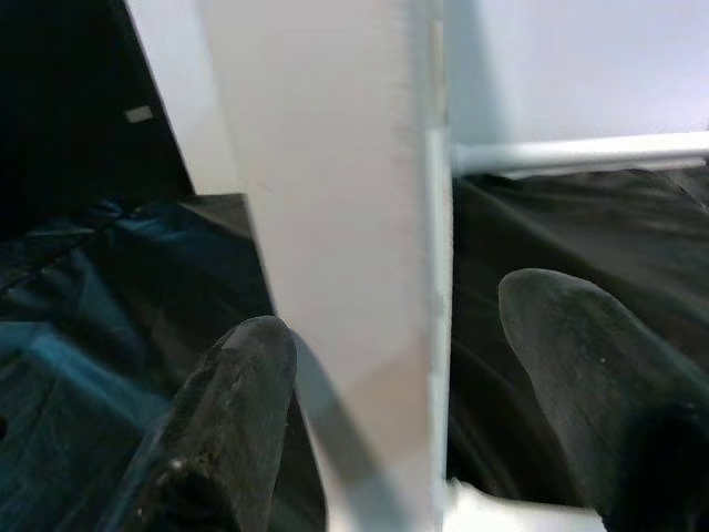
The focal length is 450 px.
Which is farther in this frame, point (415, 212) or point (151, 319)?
point (151, 319)

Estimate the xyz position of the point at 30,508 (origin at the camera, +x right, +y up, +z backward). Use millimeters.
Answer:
(-173, -132, -239)

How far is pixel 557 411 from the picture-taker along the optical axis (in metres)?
0.074

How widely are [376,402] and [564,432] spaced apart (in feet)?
0.148

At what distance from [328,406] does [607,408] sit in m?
0.063

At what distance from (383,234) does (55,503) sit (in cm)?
26.4

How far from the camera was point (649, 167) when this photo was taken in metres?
0.594

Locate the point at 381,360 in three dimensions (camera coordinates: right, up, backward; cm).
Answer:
(0.6, -2.3, -10.1)

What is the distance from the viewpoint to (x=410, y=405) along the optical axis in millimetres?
106

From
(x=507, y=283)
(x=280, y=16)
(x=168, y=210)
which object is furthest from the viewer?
(x=168, y=210)

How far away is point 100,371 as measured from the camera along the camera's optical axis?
342 mm

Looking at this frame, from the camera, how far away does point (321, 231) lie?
0.090m

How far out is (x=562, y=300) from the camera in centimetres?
7.5

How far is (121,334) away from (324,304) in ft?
1.169

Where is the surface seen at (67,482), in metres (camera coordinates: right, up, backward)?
(-0.163, -0.126, -0.254)

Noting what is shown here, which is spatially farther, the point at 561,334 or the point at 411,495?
the point at 411,495

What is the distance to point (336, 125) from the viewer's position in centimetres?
8.0

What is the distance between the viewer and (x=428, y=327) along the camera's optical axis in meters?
0.098

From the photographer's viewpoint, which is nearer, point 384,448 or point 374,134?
point 374,134

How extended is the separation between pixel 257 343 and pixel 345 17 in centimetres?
5.5

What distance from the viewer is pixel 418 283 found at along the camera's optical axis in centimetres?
9.2

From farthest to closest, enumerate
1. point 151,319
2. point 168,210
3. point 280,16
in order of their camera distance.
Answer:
1. point 168,210
2. point 151,319
3. point 280,16

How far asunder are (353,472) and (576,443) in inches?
2.58
